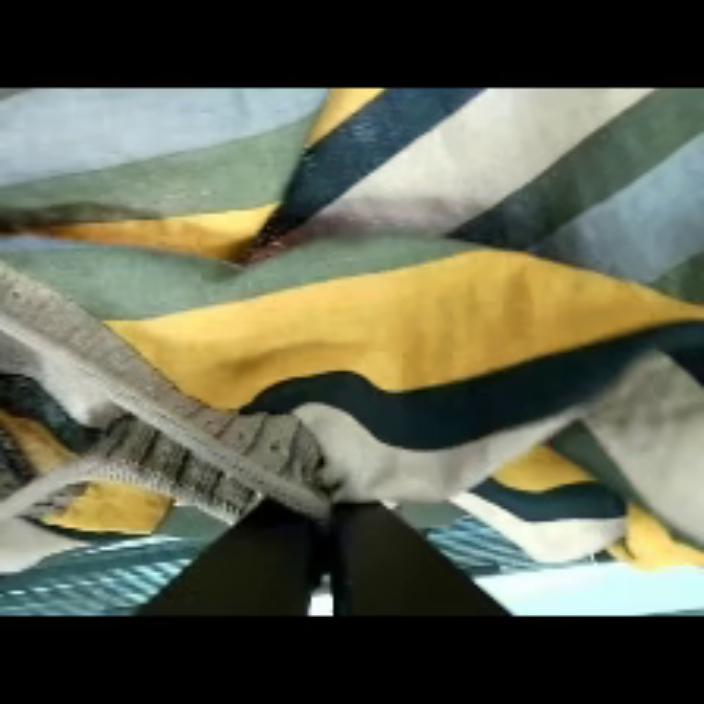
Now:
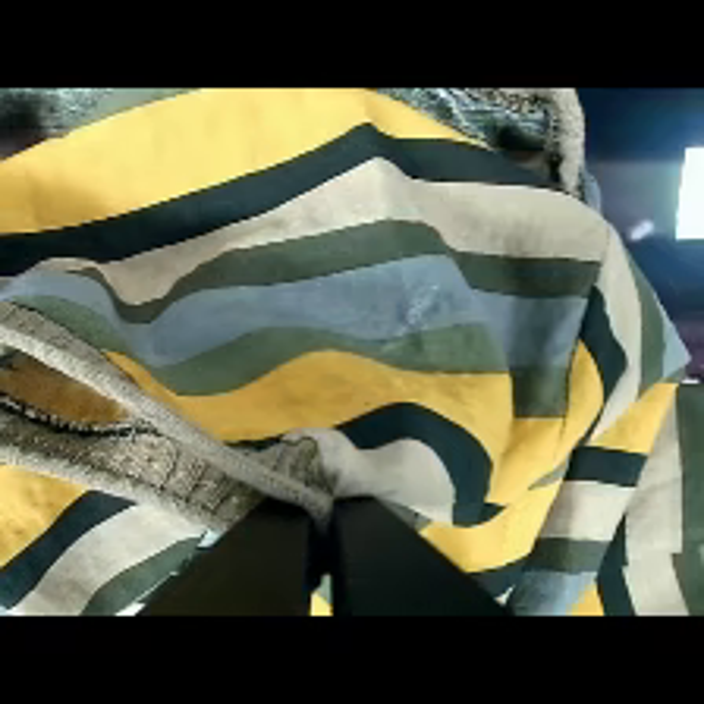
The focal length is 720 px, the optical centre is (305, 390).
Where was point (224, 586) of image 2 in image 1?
on the gripper
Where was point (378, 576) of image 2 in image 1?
on the gripper
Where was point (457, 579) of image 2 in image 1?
on the gripper
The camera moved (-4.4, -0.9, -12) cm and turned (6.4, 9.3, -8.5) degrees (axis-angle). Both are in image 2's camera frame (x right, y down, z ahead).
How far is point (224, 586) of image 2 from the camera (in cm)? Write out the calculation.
Same point in image 1: it moves with the camera, so can't triangulate
Estimated depth ≈ 13.3 cm
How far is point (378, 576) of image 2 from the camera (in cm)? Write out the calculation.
Same point in image 1: it moves with the camera, so can't triangulate
Estimated depth ≈ 13.9 cm
